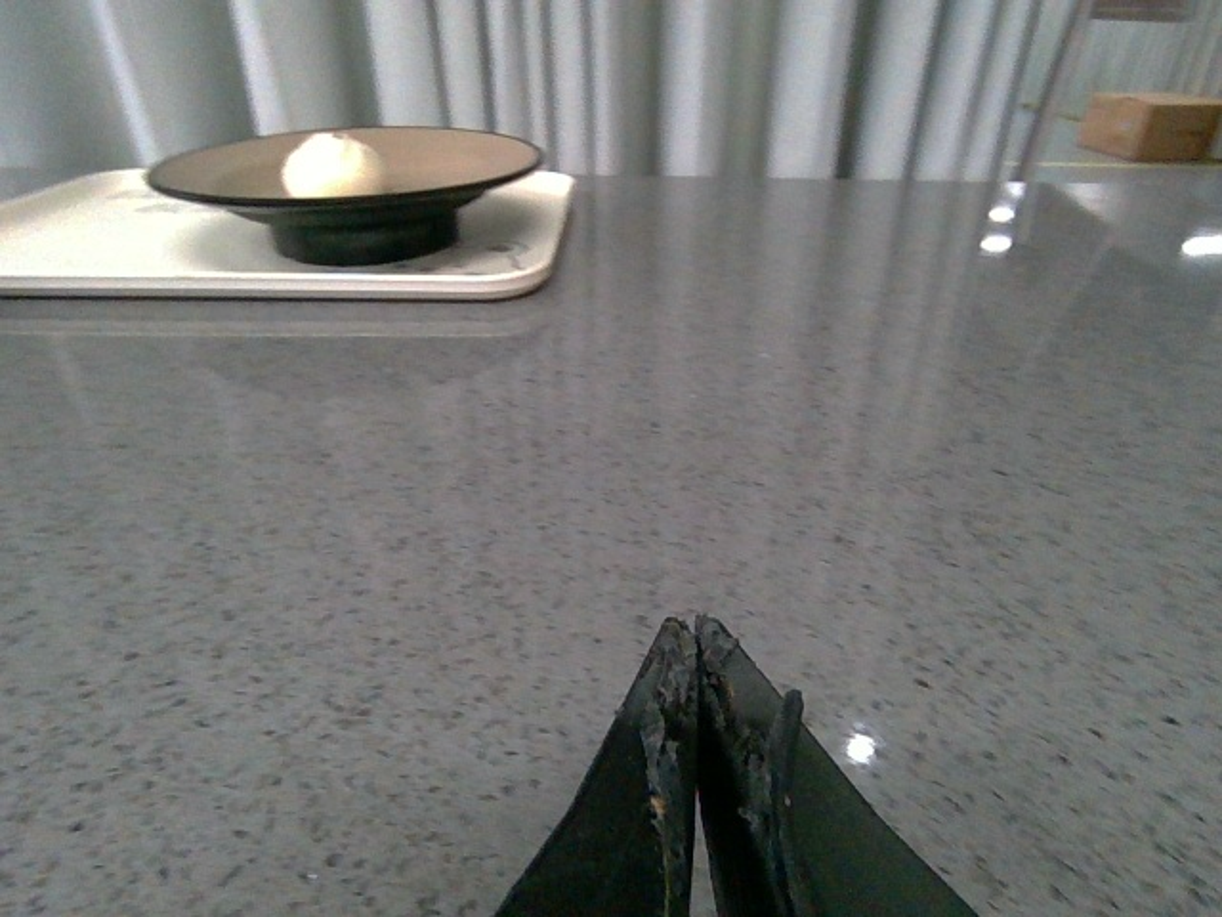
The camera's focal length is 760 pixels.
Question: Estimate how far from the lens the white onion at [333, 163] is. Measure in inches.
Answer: Maybe 16.4 inches.

